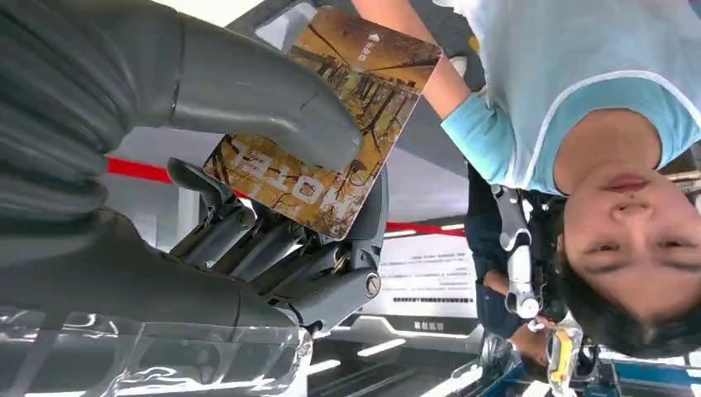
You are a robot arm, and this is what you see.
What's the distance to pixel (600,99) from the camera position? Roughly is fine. 0.50 m
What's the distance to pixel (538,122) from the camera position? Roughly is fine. 0.54 m
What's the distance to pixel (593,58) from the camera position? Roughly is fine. 0.50 m
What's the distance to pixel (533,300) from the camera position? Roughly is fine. 1.36 m
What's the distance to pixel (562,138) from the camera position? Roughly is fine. 0.53 m
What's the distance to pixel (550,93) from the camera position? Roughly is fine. 0.53 m
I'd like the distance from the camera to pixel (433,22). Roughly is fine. 1.51 m
